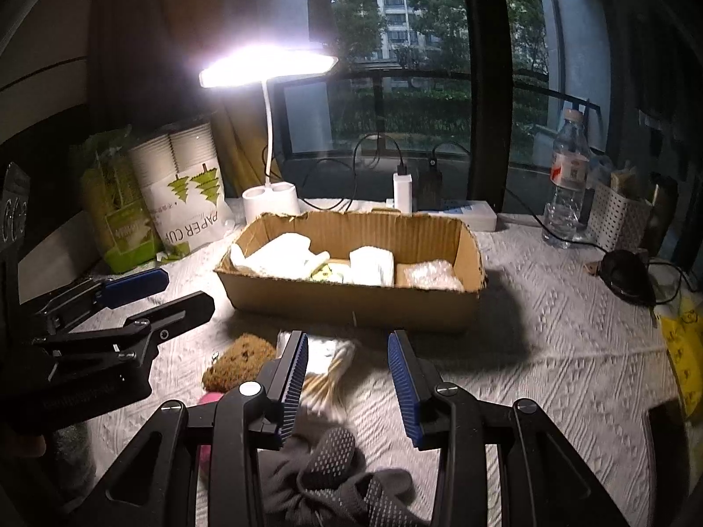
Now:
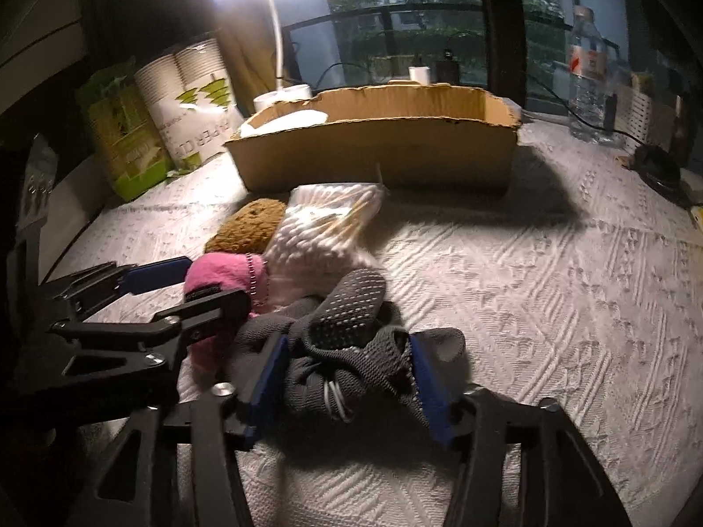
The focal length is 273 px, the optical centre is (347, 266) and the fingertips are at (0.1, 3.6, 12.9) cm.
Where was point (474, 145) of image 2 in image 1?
[441, 305]
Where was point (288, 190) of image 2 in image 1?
[275, 331]
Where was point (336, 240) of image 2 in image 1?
[315, 400]
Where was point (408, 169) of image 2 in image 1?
[380, 318]
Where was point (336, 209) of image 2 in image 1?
[315, 368]
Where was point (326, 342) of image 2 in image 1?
[314, 484]
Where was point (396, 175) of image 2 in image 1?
[369, 319]
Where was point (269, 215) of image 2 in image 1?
[258, 361]
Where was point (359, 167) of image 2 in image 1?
[337, 310]
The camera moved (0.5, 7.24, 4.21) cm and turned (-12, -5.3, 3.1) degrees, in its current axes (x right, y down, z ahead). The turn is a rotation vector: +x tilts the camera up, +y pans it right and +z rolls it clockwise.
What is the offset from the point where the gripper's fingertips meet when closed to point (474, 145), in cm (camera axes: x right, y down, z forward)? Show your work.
Match in image 1: (441, 305)
Lens distortion: too large to triangulate
Estimated depth ≈ 17.2 cm
Right of the camera ≈ 9.4 cm
Down from the camera ≈ -9.0 cm
Offset = (right, down, depth) − fingertips = (9.4, -9.0, 17.2) − (0.1, 3.6, 12.9) = (9.3, -12.6, 4.3) cm
Between the fingers? no
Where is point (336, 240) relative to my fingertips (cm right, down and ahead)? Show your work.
Match in image 1: (315, 400)
Lens distortion: too large to triangulate
Estimated depth ≈ 15.4 cm
Right of the camera = (x − centre x) × depth / focal length = (336 − 347) × 15.4 / 273 = -0.6 cm
Down from the camera = (y − centre y) × depth / focal length = (240 − 266) × 15.4 / 273 = -1.5 cm
Offset = (right, down, depth) − fingertips = (-0.6, -1.5, 15.4) − (0.1, 3.6, 12.9) = (-0.7, -5.1, 2.5) cm
Between the fingers? no
